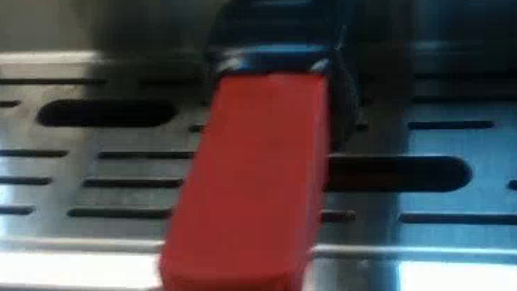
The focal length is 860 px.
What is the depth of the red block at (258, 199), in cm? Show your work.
True size: about 2.1 cm
Edges: (184, 185), (319, 212)
Apparent size = sqrt((319 - 184)^2 + (212 - 185)^2) = 138 px
Depth = focal length * true size / apparent size = 860 * 2.1 / 138 = 13.1 cm
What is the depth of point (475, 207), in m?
0.260
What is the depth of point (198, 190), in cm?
13.2
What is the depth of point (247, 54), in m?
0.152
